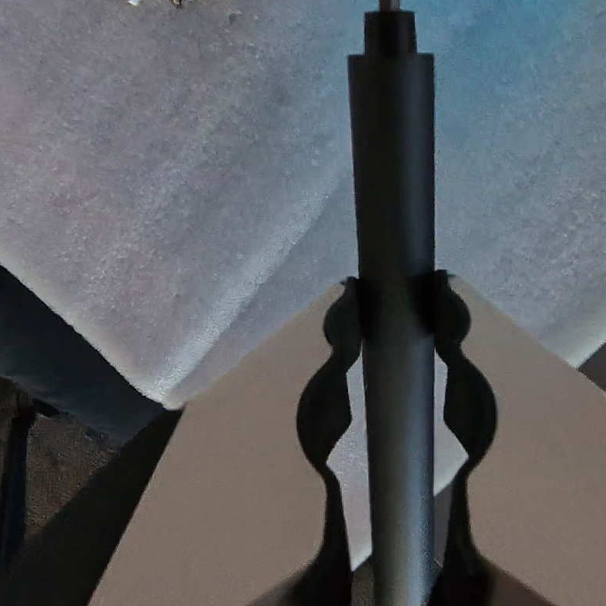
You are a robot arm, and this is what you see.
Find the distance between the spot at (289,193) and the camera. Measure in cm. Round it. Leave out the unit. 24
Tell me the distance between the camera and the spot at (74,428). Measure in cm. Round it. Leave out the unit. 119
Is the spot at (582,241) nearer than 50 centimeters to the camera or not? Yes
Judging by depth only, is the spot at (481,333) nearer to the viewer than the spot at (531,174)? Yes
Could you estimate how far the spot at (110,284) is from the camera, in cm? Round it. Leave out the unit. 26
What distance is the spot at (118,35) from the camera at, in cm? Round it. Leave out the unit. 24
